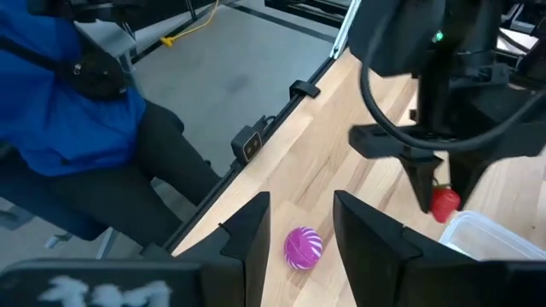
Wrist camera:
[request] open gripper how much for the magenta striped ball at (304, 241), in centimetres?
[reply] The estimated width of the magenta striped ball at (304, 241) is 5.0 cm.
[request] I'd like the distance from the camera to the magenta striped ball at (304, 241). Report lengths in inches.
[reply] From the lens, the magenta striped ball at (304, 241) is about 14.2 in away.
